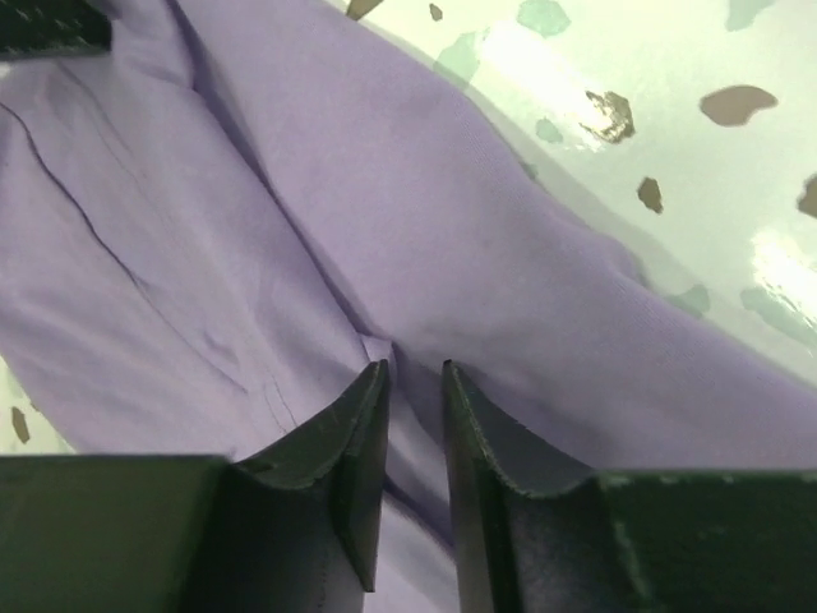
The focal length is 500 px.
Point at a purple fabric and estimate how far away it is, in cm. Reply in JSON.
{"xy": [253, 204], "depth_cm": 16.8}
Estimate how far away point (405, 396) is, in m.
0.16
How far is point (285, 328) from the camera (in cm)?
16.4
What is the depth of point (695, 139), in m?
0.12
